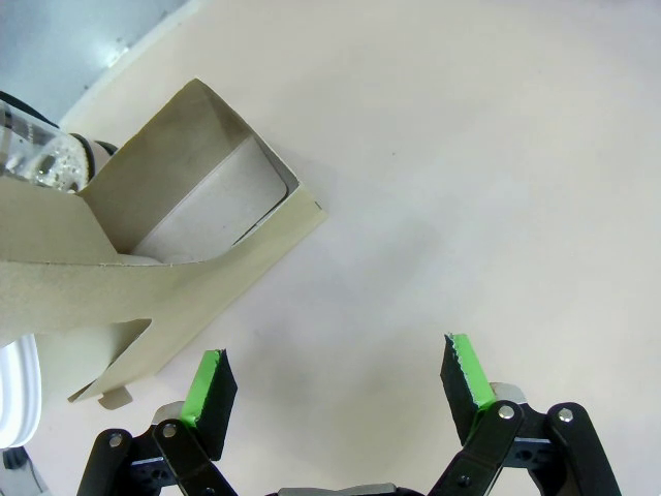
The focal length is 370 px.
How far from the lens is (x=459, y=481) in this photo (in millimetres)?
67

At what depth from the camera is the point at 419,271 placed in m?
0.237

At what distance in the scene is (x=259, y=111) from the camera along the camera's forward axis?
261 mm

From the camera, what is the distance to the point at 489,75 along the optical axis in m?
0.240

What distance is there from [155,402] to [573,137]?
0.377 m

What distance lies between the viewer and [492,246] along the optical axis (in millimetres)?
232

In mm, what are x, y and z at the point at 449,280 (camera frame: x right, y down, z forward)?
(78, 18, 234)

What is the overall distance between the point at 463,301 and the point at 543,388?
89 millimetres

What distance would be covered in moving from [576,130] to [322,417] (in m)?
0.279

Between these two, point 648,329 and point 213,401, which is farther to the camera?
point 648,329

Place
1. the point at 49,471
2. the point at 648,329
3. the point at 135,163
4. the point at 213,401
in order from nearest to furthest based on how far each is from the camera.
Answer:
1. the point at 213,401
2. the point at 135,163
3. the point at 648,329
4. the point at 49,471

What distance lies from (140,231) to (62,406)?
19.8cm

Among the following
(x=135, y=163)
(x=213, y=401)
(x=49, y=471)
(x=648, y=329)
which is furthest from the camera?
(x=49, y=471)

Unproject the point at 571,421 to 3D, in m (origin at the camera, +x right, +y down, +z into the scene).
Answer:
(0.065, 0.045, 0.078)

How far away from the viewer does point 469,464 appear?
71mm

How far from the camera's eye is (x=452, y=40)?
245mm

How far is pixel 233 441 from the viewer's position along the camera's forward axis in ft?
0.807

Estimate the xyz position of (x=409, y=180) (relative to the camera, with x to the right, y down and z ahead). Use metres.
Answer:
(0.053, -0.049, 0.243)

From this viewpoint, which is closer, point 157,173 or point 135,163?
point 135,163

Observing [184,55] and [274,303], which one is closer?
[274,303]

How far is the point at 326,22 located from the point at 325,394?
0.280m

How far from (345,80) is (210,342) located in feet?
0.700

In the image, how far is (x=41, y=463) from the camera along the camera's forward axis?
273 mm
